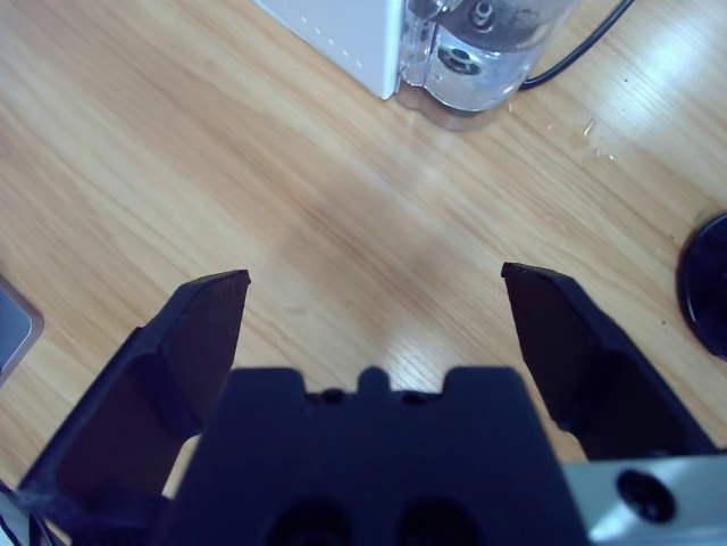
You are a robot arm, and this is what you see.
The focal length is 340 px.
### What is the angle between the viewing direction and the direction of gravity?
Roughly 6°.

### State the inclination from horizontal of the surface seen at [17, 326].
Roughly 1°.

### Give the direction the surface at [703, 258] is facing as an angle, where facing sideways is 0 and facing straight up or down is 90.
Roughly 83°.

